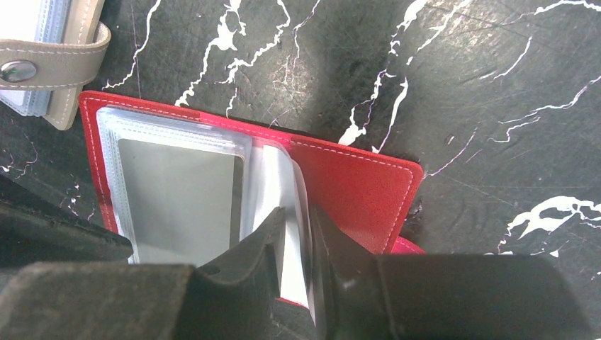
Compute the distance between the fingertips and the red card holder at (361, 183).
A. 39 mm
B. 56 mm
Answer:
A.
